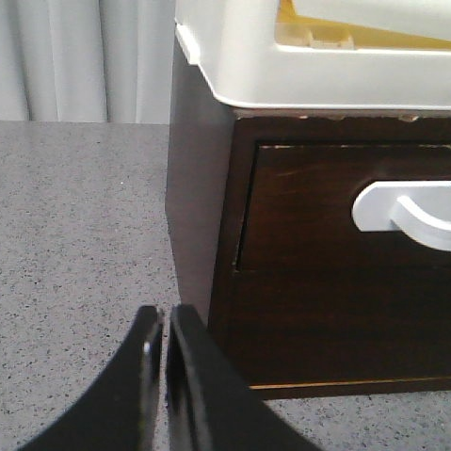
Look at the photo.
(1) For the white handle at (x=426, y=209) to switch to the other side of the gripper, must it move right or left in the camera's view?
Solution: left
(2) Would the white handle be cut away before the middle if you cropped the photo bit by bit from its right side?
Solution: yes
